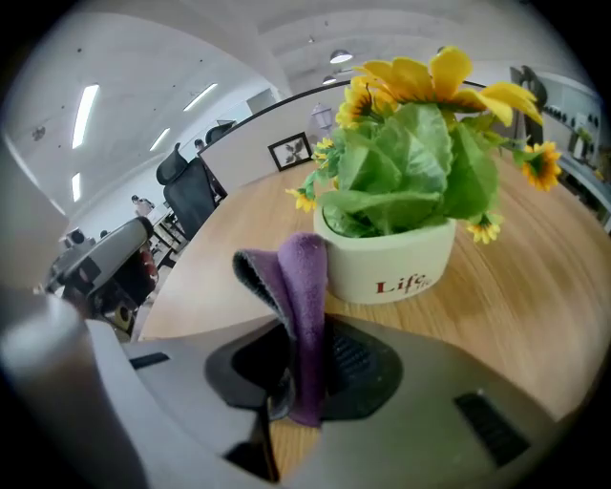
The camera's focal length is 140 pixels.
Distance of the folded purple cloth at (296, 286) from the lens? 8.7 centimetres
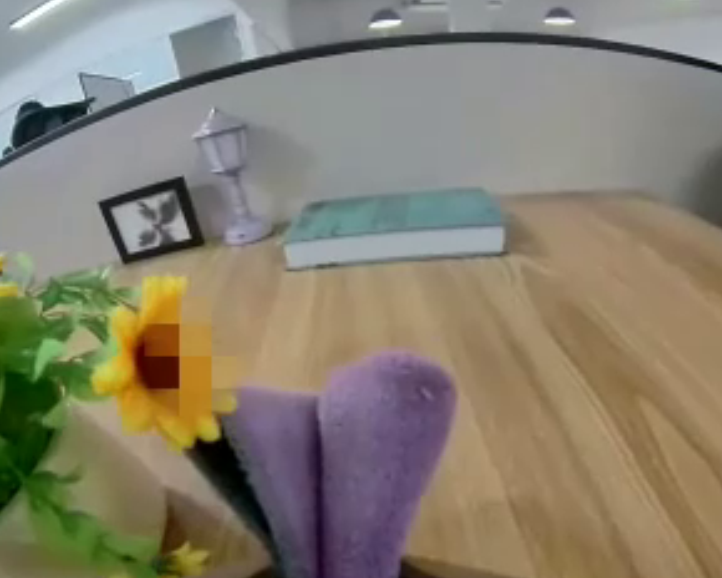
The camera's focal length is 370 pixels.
Distance of the folded purple cloth at (354, 489) from the lens? 8.0 centimetres
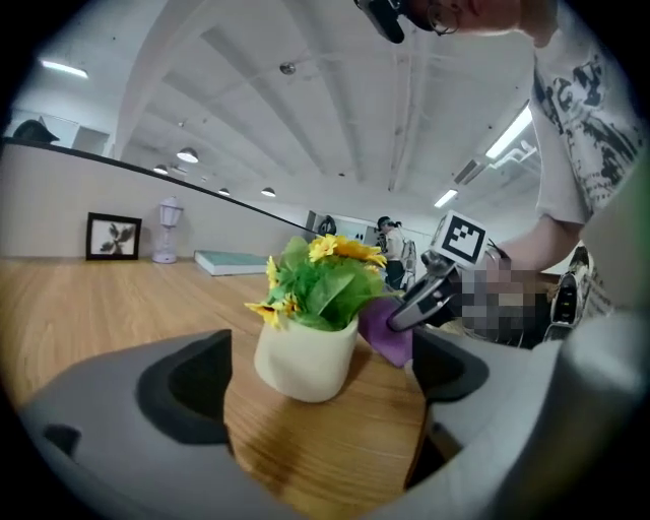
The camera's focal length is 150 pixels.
Distance of point (375, 318) from the lens? 21.1 centimetres
